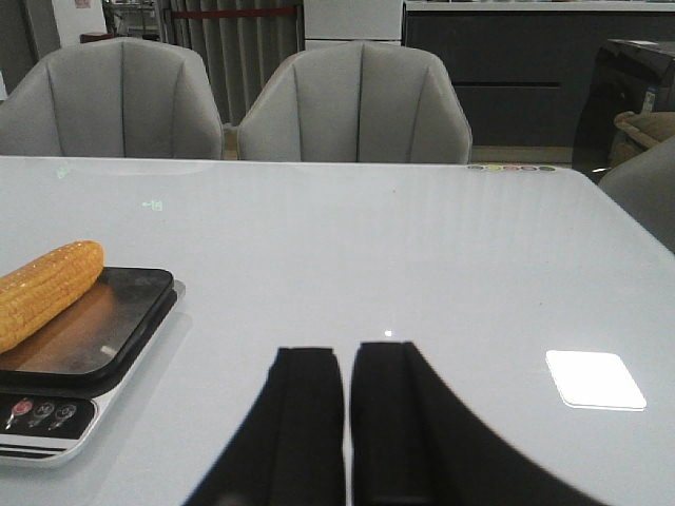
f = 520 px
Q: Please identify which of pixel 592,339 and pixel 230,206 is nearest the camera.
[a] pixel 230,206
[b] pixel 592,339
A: [b] pixel 592,339
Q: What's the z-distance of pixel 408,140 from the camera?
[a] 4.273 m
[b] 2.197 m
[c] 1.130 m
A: [c] 1.130 m
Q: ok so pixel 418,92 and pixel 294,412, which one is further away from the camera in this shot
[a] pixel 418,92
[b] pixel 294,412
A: [a] pixel 418,92
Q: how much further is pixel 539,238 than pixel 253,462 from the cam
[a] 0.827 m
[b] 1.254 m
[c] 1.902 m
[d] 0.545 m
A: [d] 0.545 m
